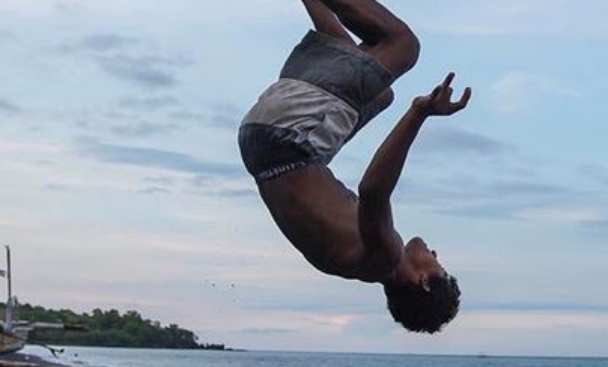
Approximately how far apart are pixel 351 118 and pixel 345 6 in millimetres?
521

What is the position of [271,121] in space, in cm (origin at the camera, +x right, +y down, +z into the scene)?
(-14, -28, 443)

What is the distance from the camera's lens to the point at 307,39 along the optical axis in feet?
15.4

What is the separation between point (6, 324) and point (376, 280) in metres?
28.7

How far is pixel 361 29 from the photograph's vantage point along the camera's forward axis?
4688 millimetres

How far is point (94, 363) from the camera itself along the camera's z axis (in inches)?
2599

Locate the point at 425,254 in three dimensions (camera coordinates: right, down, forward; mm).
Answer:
(576, 339, 4662)

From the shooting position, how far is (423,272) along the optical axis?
4592mm

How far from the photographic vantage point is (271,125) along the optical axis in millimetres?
4425

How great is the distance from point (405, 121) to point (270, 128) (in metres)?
0.66

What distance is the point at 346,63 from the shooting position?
452 cm

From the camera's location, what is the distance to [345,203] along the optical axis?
4.40m

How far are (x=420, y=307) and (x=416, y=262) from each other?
0.23 m

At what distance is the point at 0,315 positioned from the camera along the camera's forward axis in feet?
124

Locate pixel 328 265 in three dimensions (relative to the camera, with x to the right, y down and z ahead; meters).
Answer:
(0.11, 0.37, 4.47)

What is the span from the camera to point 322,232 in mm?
4348
